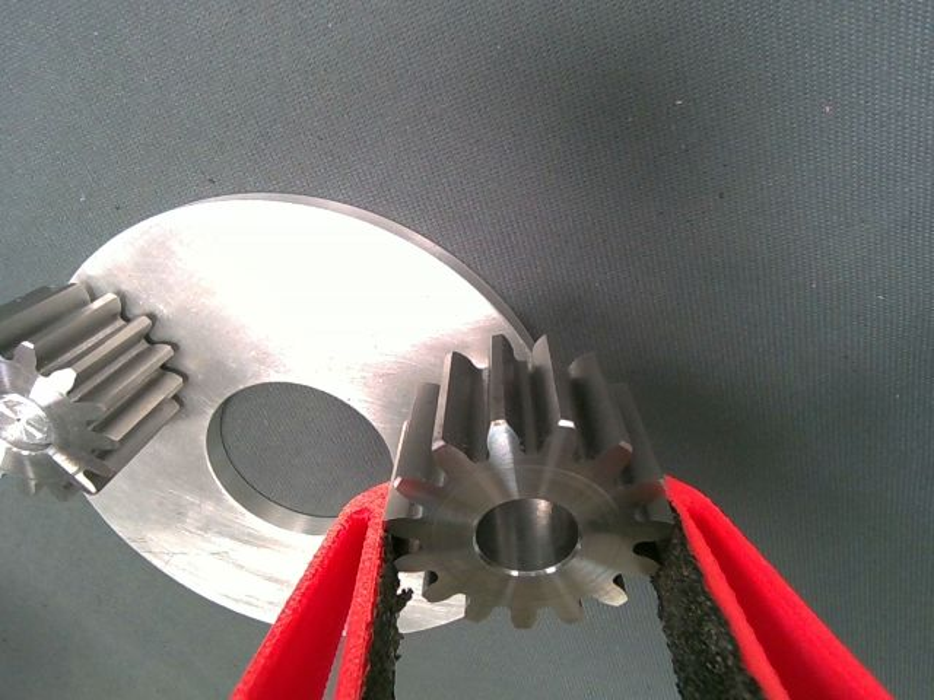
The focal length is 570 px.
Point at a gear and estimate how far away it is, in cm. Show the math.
Location: (549, 463)
Opposite edges: (398, 458), (669, 510)
Size in pixels = √((669 - 398)² + (510 - 458)²) = 276 px
Actual size ≈ 3.9 cm
Depth = focal length · actual size / size in pixels = 570 · 3.9 / 276 = 8.1 cm
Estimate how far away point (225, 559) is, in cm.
17.0
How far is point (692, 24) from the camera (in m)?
0.099
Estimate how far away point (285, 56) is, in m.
0.109
